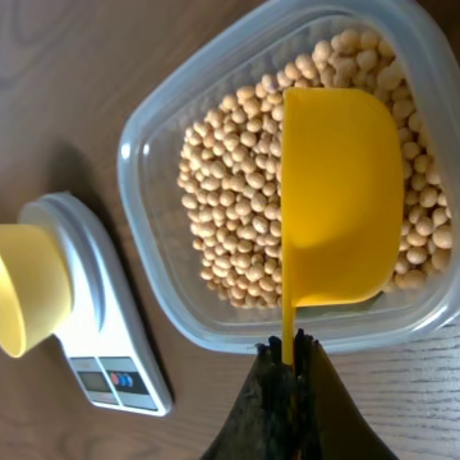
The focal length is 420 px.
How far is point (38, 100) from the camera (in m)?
0.401
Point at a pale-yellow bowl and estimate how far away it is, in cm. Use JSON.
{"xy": [14, 257], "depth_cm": 32.0}
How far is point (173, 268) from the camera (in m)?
0.210
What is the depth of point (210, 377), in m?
0.327
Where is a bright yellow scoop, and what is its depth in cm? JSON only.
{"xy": [335, 270], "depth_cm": 10.1}
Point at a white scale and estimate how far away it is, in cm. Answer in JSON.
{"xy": [101, 334], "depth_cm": 37.6}
